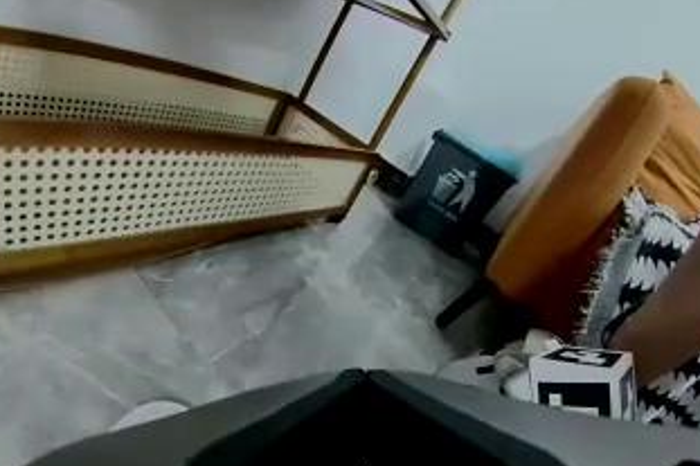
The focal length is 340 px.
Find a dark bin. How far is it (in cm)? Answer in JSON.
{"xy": [453, 190], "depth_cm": 92.8}
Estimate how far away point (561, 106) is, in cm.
97.5
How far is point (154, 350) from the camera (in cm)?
29.7
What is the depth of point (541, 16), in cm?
94.7
